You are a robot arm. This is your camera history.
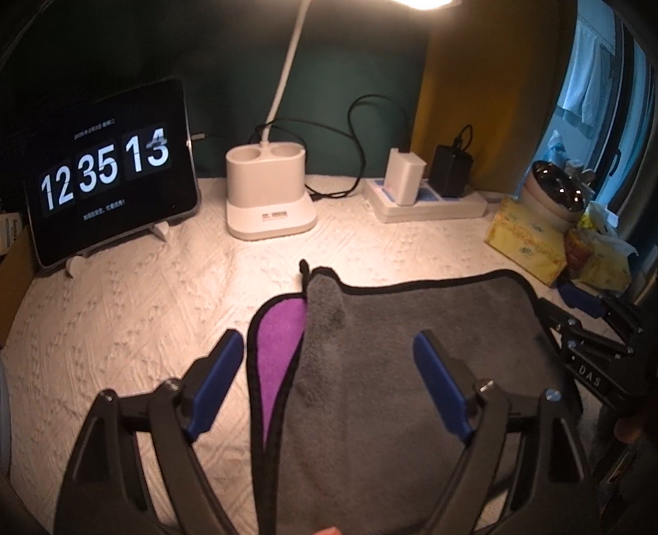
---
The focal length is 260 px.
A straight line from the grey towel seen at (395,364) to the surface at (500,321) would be 0.125 meters long.
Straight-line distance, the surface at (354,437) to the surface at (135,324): 0.199 meters.
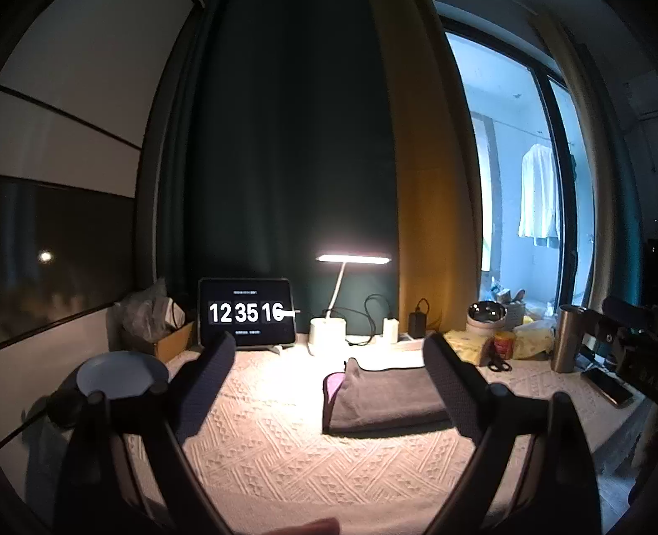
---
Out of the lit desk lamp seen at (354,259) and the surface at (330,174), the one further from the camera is the surface at (330,174).
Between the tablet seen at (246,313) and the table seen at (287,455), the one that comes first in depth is the table.
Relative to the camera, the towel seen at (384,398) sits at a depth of 0.406 meters.
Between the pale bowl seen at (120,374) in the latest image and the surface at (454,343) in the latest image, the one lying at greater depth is the surface at (454,343) in the latest image.
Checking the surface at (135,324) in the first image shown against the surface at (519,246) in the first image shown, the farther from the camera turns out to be the surface at (519,246) in the first image shown.
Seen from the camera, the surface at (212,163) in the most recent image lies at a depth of 0.621 meters.
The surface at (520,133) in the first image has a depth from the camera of 0.282 meters.
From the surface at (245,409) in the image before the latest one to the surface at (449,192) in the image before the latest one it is 0.346 meters.
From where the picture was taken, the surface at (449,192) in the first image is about 0.318 meters away.
